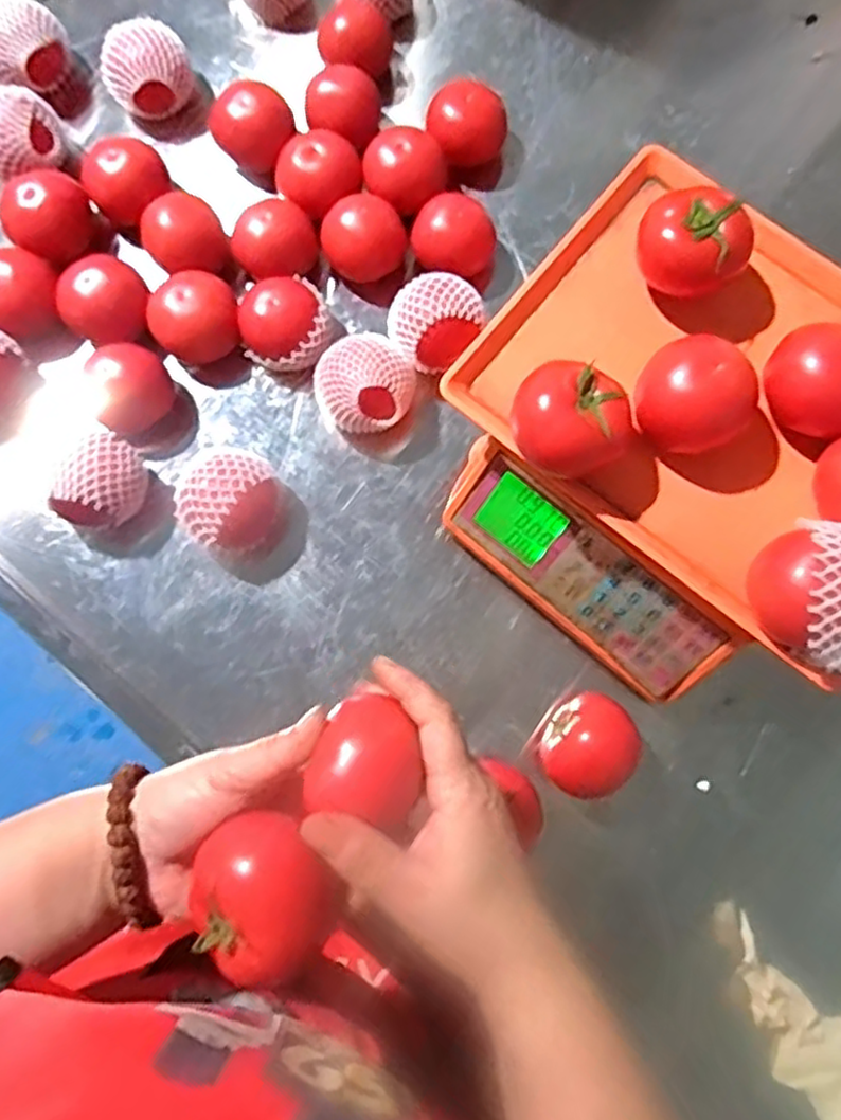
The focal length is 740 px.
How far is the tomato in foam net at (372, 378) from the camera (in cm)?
56.2
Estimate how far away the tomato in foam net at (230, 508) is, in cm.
53.9
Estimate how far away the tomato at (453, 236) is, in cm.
60.4
